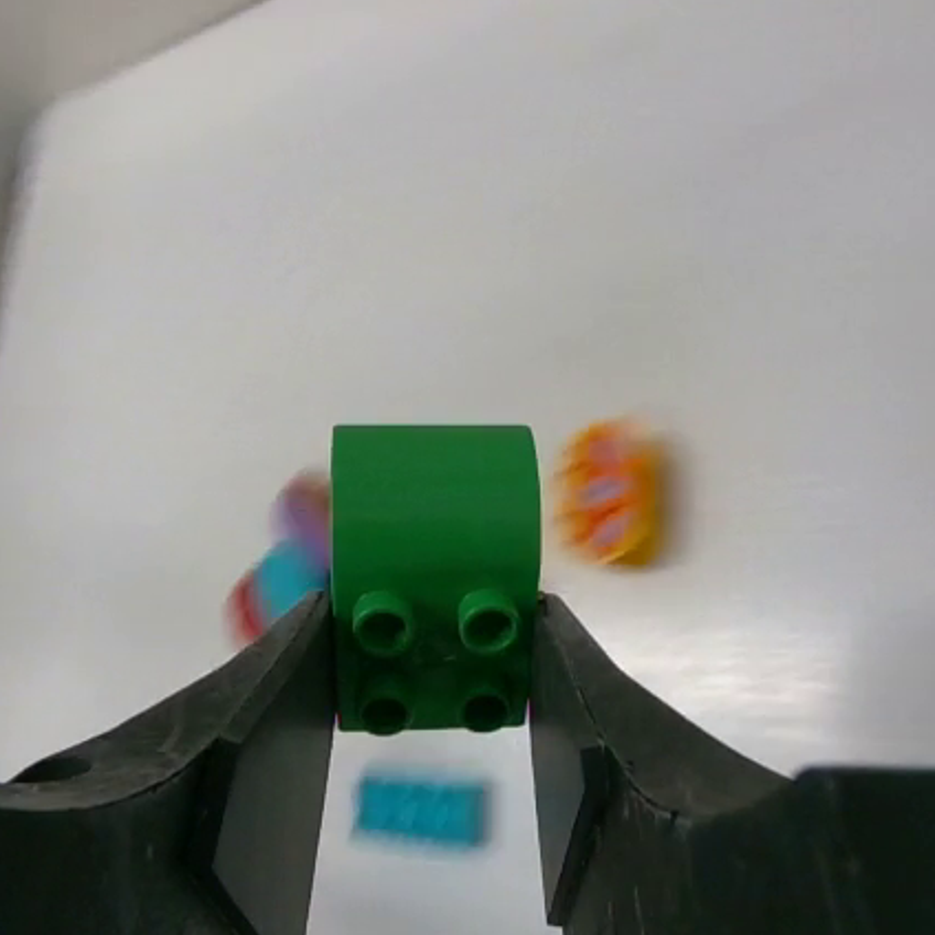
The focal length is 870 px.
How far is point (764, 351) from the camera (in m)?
0.379
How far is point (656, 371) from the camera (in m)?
0.404
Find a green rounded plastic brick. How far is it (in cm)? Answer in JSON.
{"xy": [435, 506], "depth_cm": 13.1}
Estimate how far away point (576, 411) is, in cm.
42.2
